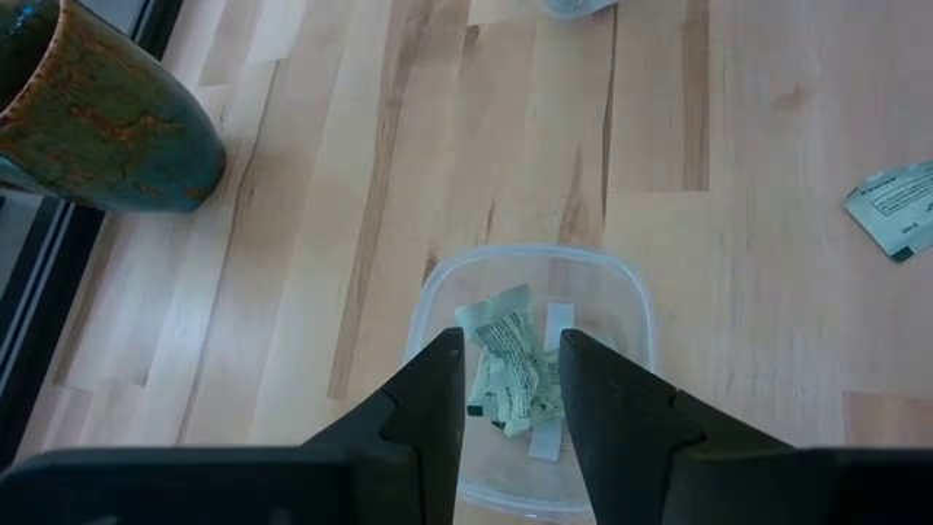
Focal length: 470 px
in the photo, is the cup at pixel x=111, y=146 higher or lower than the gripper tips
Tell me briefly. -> In the photo, the cup at pixel x=111, y=146 appears higher than the gripper tips.
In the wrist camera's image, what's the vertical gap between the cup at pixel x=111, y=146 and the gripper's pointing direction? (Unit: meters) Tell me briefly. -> I'd say 0.032 m up.
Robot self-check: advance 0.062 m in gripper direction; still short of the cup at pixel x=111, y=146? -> Yes
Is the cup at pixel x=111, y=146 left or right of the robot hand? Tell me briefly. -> Hmm, left.
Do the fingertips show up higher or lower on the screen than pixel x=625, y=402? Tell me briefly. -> In the camera image, the fingertips appear higher than pixel x=625, y=402.
